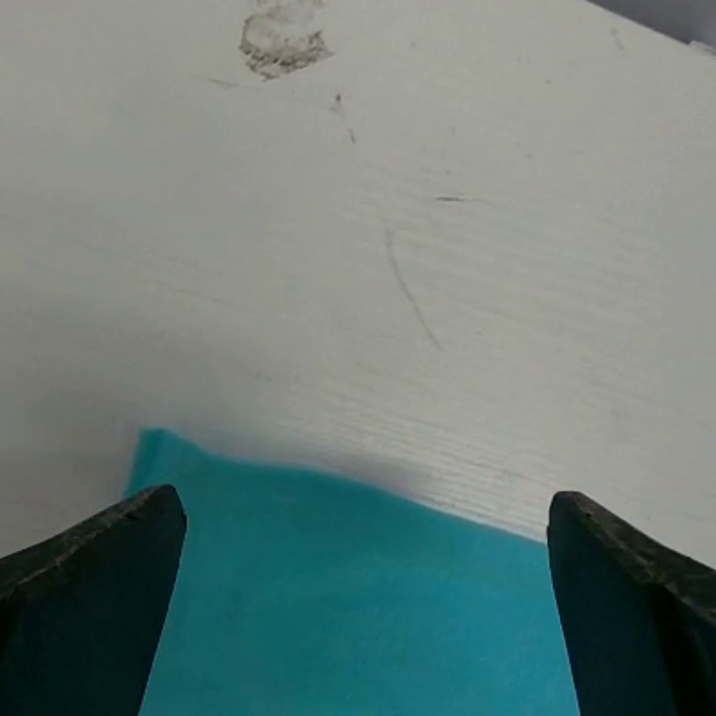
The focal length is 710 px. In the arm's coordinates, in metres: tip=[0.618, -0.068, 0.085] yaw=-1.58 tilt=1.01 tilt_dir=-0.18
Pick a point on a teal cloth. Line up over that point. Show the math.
Teal cloth: at (361, 689)
Spot straight below the gripper: (318, 504)
Gap right in the picture ≈ 0.014 m
Gap up in the picture ≈ -0.055 m
Picture right, in the arm's axes = (cos(yaw), sin(yaw)) = (cos(-1.58), sin(-1.58)) = (-0.009, -1.000)
Picture up, in the arm's axes = (-sin(yaw), cos(yaw)) = (1.000, -0.009)
Move = gap right × picture right + gap up × picture up = 0.014 × (-0.009, -1.000) + (-0.055) × (1.000, -0.009) = (-0.055, -0.014) m
Goal = tip + move = (0.618, -0.068) + (-0.055, -0.014) = (0.563, -0.082) m
Length of the move = √((-0.055)² + (-0.014)²) = 0.057 m
Lined up before the move (within 0.02 m)? 0.057 ≥ 0.02, so no
